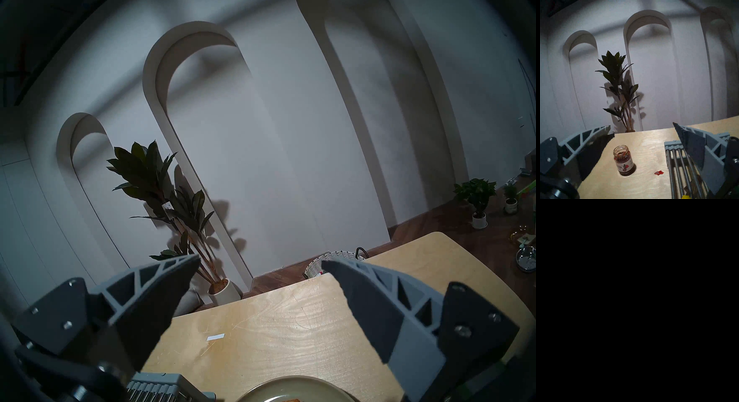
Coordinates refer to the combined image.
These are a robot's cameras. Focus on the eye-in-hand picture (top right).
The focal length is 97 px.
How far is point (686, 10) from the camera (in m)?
1.340
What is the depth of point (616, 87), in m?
1.462
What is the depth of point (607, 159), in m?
0.384
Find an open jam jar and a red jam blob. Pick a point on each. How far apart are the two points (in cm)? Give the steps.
Open jam jar: at (623, 161), depth ≈ 28.3 cm
Red jam blob: at (658, 173), depth ≈ 28.9 cm
Gap in the image plane ≈ 12.1 cm
Depth gap = 28.9 − 28.3 = 0.6 cm
Distance = √(gap in the image plane² + depth gap²) = √(12.1² + 0.6²) = 12.1 cm
